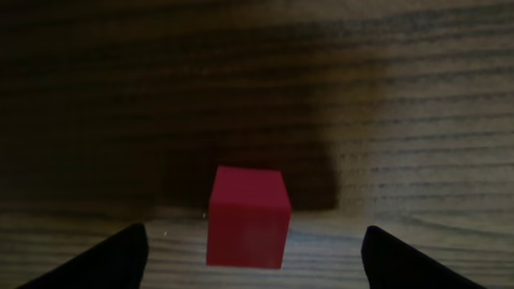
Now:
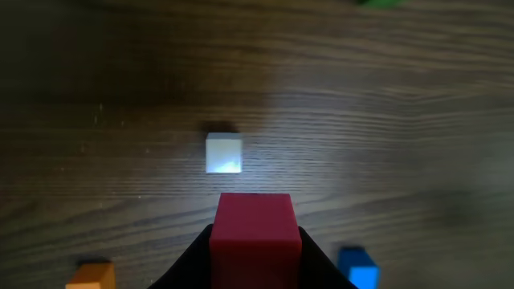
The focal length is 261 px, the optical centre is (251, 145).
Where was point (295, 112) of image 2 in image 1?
out of view
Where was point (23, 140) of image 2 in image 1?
out of view
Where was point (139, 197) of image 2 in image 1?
out of view
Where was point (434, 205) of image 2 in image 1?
out of view
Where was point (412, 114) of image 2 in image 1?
out of view
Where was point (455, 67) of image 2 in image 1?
out of view
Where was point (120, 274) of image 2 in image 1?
out of view
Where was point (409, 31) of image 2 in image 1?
out of view
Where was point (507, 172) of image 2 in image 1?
out of view
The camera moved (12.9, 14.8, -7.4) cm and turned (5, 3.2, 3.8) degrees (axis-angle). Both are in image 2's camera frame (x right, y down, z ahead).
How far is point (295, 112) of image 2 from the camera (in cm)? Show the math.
In image 1: out of view, so can't triangulate
Estimated depth ~ 21.8 cm
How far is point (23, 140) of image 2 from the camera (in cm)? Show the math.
In image 1: out of view, so can't triangulate
Estimated depth ~ 20.2 cm
